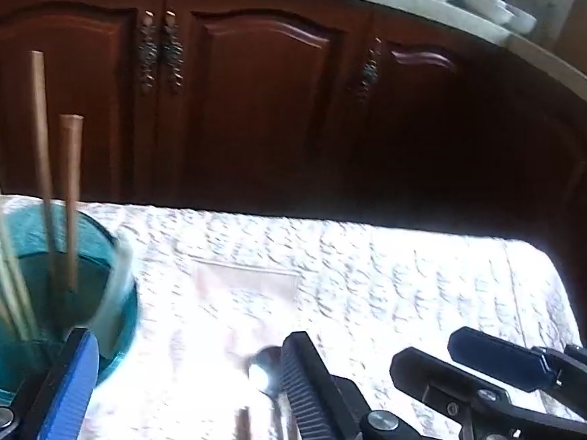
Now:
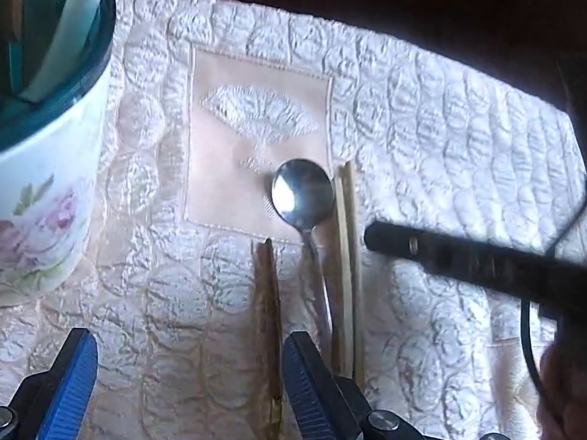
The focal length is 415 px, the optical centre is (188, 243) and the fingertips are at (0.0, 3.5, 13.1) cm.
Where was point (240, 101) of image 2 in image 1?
[228, 300]
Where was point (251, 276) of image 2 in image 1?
[234, 432]
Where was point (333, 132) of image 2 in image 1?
[300, 316]
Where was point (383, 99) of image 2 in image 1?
[340, 284]
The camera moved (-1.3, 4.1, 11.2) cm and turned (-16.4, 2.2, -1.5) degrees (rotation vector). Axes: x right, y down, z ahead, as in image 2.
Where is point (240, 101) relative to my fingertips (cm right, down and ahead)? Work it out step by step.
Match in image 1: (228, 300)
Lens distortion: too large to triangulate
Depth ≈ 27.1 cm
Right of the camera ≈ 3.6 cm
Down from the camera ≈ -9.7 cm
From the fingertips = (right, down, depth) − fingertips = (3.6, -9.7, 27.1) − (0.0, 3.5, 13.1) = (3.6, -13.2, 14.0) cm
Is that point where the fingertips would close? no
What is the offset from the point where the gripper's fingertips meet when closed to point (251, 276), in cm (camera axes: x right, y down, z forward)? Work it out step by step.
Match in image 1: (234, 432)
Lens distortion: significant, but it mostly cancels in the depth
Without the rotation = (234, 432) rotated by (16.4, -2.2, 1.5) degrees = (212, 302)
Parallax in x = 212 − 251 = -39 px
Pixels from centre = 212 − 188 = 24 px
Depth = (focal length × move right − pixels from centre × move ahead) ÷ parallax = (415 × (-1.3) − 24 × 11.2) ÷ (-39) = (-539.5 − 268.8) ÷ (-39) = -808.3 ÷ (-39) = 20.7 cm
Right of the camera = (x − centre x) × depth ÷ focal length = (251 − 188) × 20.7 ÷ 415 = 3.1 cm
Down from the camera = (y − centre y) × depth ÷ focal length = (276 − 243) × 20.7 ÷ 415 = 1.6 cm
From the fingertips = (right, down, depth) − fingertips = (3.1, 1.6, 20.7) − (0.0, 3.5, 13.1) = (3.1, -1.9, 7.6) cm
Is that point where the fingertips would close? no
